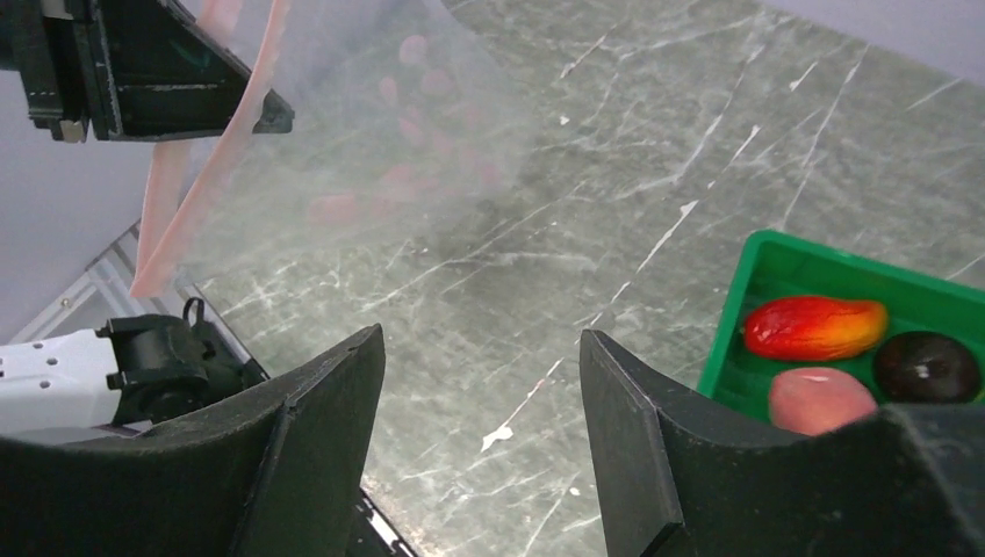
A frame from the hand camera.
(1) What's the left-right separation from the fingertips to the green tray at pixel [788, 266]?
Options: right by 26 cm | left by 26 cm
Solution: right by 26 cm
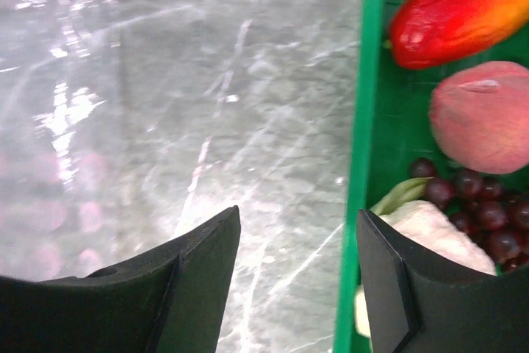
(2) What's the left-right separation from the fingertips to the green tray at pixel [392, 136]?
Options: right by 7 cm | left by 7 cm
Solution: right by 7 cm
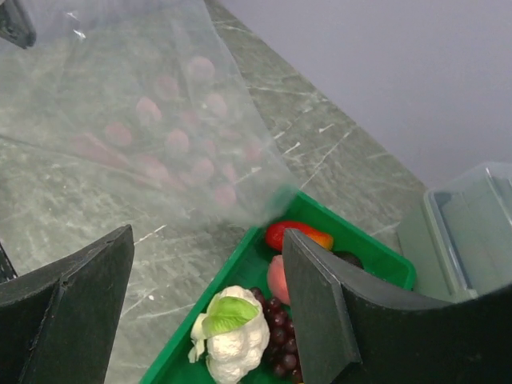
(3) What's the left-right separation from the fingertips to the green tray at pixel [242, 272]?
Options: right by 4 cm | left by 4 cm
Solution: right by 4 cm
